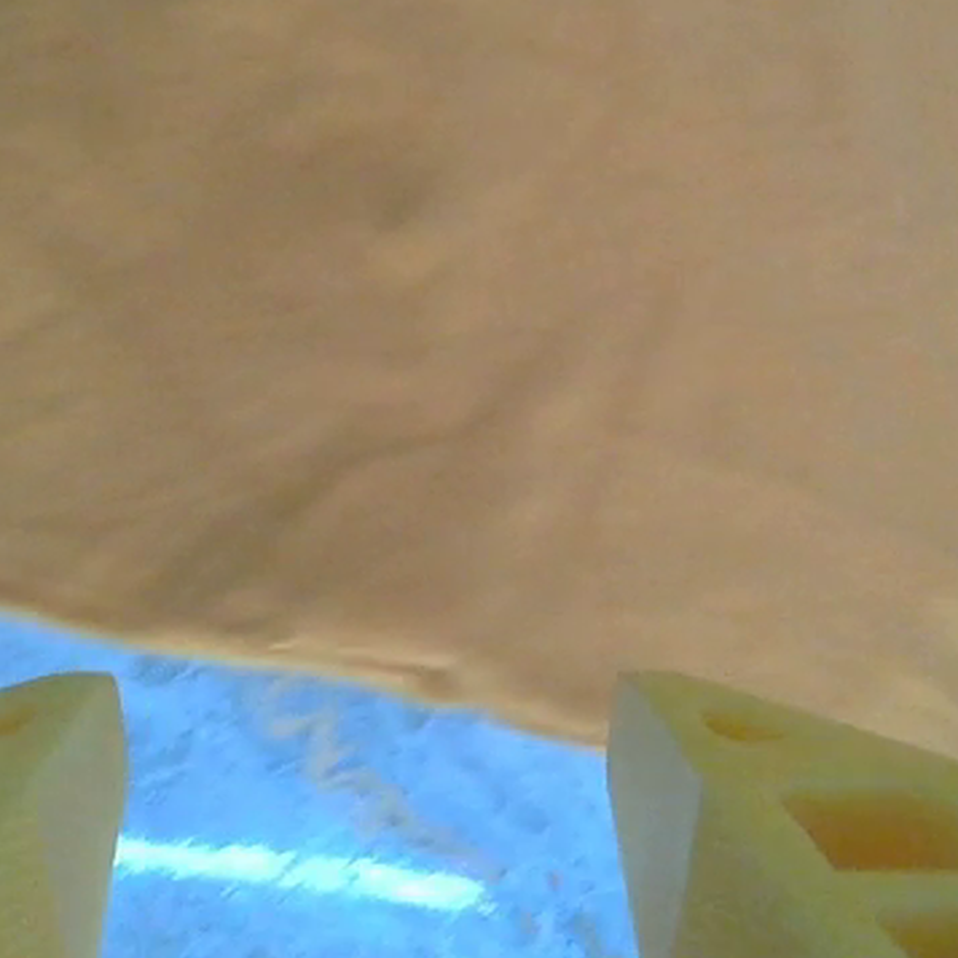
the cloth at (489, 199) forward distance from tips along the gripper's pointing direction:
10.4 centimeters
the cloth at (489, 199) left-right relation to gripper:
Right
